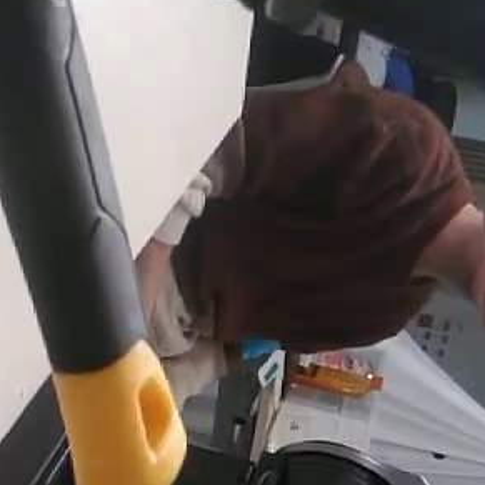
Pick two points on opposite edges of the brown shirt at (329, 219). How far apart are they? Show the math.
True span ≈ 27.3 cm
Edge pixels: (226, 175), (417, 257)
Span in the image = sqrt((417 - 226)^2 + (257 - 175)^2) = 208 px
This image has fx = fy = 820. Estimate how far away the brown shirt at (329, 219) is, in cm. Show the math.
Distance = focal length * true span / span in the image = 820 * 27.3 / 208 = 107.6 cm
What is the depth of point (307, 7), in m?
0.146
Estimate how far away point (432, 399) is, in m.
2.211
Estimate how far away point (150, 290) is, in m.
0.992
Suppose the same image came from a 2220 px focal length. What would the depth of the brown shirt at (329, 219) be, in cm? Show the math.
Distance = focal length * true span / span in the image = 2220 * 27.3 / 208 = 291.4 cm
